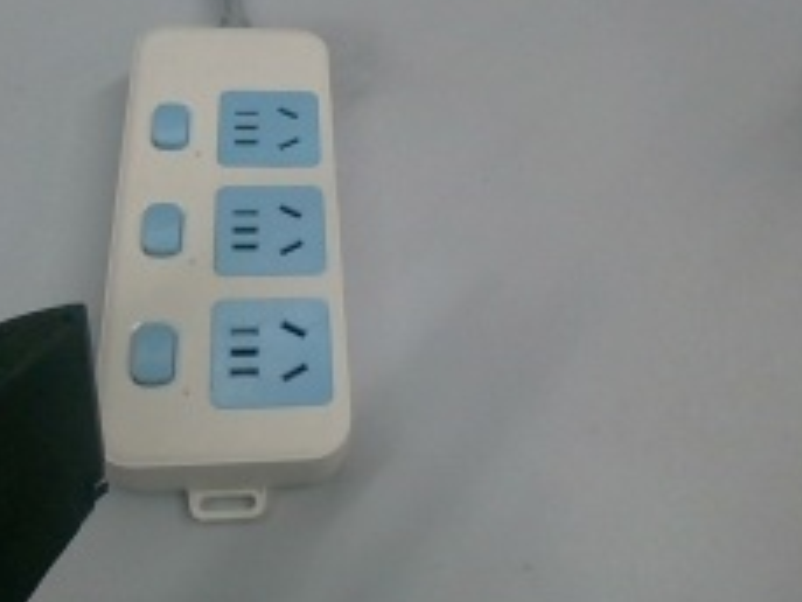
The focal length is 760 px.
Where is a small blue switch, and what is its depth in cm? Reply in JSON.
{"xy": [152, 341], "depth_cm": 21.9}
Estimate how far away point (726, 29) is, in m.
0.364
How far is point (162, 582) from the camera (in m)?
0.216
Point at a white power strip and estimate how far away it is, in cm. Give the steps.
Pixel: (225, 379)
Opposite edges: (110, 274), (341, 274)
Apparent size = 341 − 110 = 231 px
Actual size ≈ 7.0 cm
Depth = focal length × actual size / apparent size = 760 × 7.0 / 231 = 23.0 cm
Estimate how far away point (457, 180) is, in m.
0.299
